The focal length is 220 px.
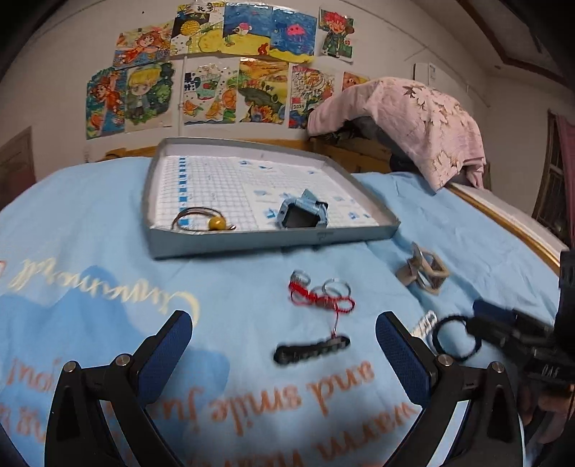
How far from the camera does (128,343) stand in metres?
0.111

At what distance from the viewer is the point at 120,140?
764mm

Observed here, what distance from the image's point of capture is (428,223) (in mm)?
331

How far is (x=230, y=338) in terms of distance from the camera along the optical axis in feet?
0.484

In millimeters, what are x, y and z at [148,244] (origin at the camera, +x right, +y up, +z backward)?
(-131, 6, -185)

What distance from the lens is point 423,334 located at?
0.526 ft

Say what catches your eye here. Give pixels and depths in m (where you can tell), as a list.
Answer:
- black hair tie [455, 338]
- black hair clip [311, 350]: 0.144 m
- yellow-bead bracelet [216, 223]
- pink cloth [403, 119]: 0.493 m
- grey tray [273, 240]: 0.214 m
- blue clip [302, 212]: 0.240 m

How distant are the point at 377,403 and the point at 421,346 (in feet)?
0.222

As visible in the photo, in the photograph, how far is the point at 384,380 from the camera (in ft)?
0.393

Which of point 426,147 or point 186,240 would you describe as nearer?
point 186,240

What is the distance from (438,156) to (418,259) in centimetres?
40.5

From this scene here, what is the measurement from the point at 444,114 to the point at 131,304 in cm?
78.1

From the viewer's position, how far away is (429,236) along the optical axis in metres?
0.300

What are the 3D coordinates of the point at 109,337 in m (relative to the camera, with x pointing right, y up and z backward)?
(-0.117, -0.058, -0.105)

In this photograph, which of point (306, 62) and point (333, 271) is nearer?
point (333, 271)

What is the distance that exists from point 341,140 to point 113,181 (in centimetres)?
95.0

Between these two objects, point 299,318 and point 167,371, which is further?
point 299,318

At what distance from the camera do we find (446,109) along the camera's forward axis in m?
0.428
